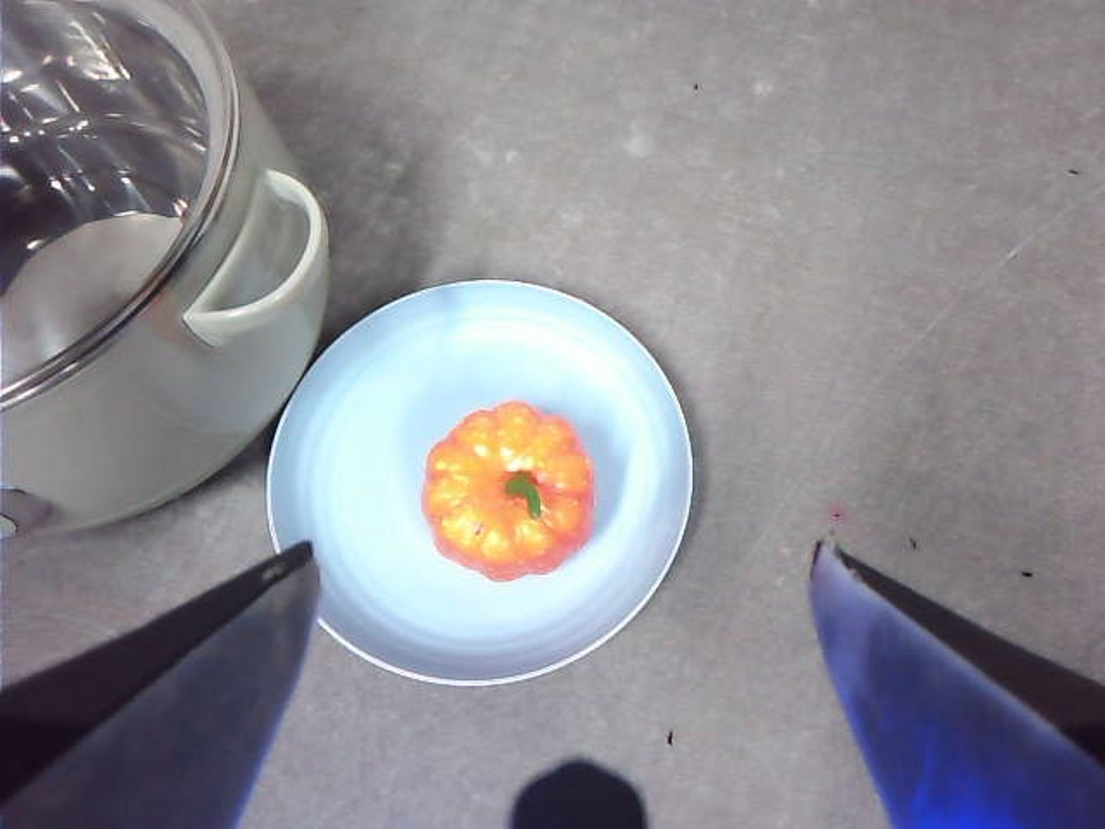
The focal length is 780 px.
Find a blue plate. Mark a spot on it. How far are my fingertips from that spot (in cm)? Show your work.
Where the fingertips would meet: at (565, 562), depth ~ 13.4 cm
Blue plate: at (354, 484), depth ~ 38.8 cm
Forward = object depth - fingertip depth = 38.8 - 13.4 = 25.4 cm
Right of the fingertips ~ -10.5 cm
Down from the fingertips ~ 1.0 cm
Total distance = sqrt(forward**2 + right**2 + down**2) = sqrt(25.4**2 + (-10.5)**2 + 1.0**2) = 27.5 cm
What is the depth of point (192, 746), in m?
0.088
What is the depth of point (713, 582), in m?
0.374
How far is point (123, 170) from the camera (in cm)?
41.9
